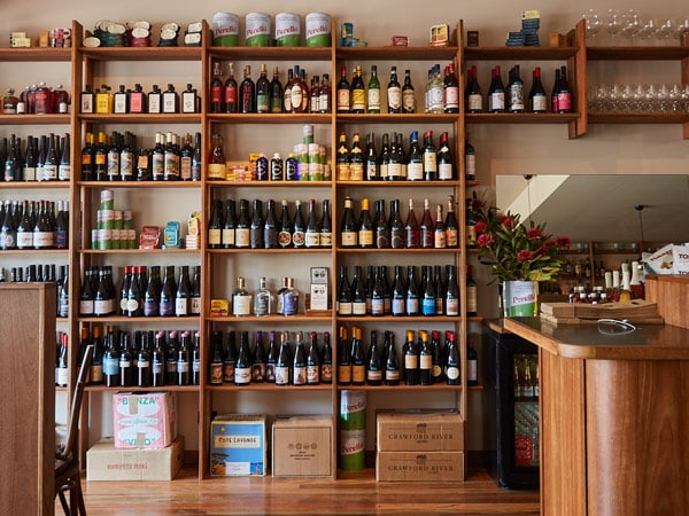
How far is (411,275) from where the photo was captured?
12.1 ft

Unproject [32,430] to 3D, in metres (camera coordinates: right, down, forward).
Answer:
(-0.92, 0.51, 1.73)

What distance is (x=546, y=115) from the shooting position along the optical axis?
11.7 feet

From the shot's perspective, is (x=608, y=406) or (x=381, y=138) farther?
(x=381, y=138)

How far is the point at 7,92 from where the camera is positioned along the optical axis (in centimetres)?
382

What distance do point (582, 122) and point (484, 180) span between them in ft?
2.21

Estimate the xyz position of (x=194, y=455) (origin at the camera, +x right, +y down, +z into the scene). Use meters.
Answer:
(-0.94, 1.25, 3.71)

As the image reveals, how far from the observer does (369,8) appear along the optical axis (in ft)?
12.6

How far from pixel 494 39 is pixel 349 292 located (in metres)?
1.89

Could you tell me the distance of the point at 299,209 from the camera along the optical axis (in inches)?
144

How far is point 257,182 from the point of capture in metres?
3.55

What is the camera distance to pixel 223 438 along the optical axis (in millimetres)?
3523

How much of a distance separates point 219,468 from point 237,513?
1.83 feet

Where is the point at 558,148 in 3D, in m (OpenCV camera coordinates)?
(1.38, -0.71, 3.80)

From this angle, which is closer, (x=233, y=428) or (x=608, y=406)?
(x=608, y=406)

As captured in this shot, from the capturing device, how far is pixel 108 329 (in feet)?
12.2

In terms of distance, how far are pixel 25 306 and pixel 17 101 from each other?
98.6 inches

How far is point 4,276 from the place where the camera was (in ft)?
12.2

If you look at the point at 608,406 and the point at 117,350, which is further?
the point at 117,350

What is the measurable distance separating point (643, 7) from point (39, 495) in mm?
4248

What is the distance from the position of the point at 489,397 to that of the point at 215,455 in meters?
1.68
